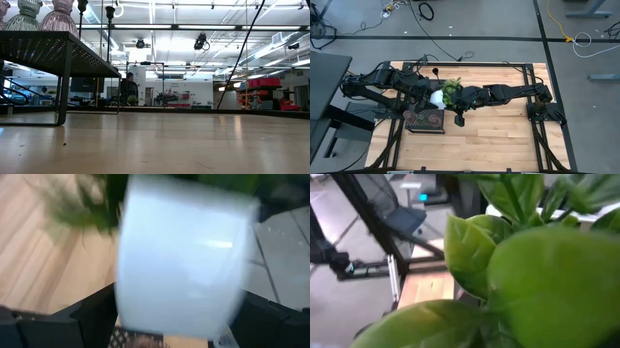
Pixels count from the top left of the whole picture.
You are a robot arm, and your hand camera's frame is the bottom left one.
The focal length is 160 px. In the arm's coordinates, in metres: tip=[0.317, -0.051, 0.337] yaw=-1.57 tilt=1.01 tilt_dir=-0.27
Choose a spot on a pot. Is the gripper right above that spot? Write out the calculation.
Pot: at (182, 257)
Going straight down, the gripper lands at: (170, 289)
Error right in the picture ~ -0.008 m, after correcting for the viewing angle (in raw pixels, the point is right of the landing spot)
Error up in the picture ~ 0.005 m
Picture right, in the arm's axes = (cos(yaw), sin(yaw)) = (cos(-1.57), sin(-1.57)) = (0.001, -1.000)
Picture up, in the arm's axes = (-sin(yaw), cos(yaw)) = (1.000, 0.001)
Move = error right * picture right + error up * picture up = -0.008 * (0.001, -1.000) + 0.005 * (1.000, 0.001) = (0.005, 0.008) m
Target = tip + move = (0.317, -0.051) + (0.005, 0.008) = (0.322, -0.043) m
Distance to move = sqrt(0.005**2 + 0.008**2) = 0.009 m
Lined up (within 0.02 m)? 0.009 < 0.02, so yes
